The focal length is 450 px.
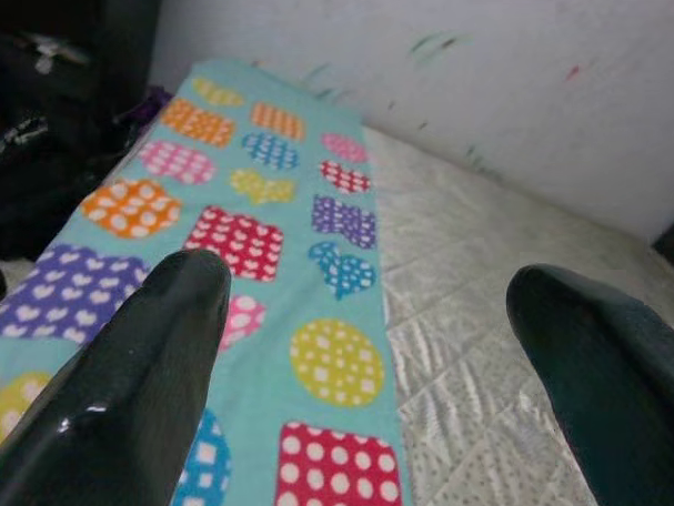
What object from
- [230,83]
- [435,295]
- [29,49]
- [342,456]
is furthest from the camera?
[230,83]

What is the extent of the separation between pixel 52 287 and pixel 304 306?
306 millimetres

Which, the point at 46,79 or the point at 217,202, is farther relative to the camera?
the point at 46,79

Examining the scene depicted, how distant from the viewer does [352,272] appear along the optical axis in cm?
76.3

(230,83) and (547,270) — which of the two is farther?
(230,83)

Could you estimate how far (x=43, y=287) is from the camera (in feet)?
1.623

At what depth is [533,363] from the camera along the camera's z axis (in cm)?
9.4

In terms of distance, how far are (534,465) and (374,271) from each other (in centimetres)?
37.6

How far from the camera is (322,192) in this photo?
3.050 ft

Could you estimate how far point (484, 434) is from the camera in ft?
2.009

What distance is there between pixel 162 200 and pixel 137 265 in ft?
0.500

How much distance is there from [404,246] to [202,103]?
1.756ft

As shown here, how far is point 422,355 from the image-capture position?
0.681 m

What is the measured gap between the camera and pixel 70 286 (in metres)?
0.506

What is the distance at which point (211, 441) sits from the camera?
0.445 m

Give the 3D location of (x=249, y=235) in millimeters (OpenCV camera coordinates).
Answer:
(-137, -27, 716)

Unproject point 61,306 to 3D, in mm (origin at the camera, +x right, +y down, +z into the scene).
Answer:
(-290, 57, 481)

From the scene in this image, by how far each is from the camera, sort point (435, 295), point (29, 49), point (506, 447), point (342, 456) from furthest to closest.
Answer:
point (29, 49) > point (435, 295) > point (506, 447) > point (342, 456)

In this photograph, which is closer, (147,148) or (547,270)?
(547,270)

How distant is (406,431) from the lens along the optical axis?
56.0 centimetres

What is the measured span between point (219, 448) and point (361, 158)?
85.5cm

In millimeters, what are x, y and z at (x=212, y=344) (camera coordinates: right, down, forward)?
(-25, 18, 92)

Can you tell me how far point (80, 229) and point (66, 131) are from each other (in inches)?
20.40
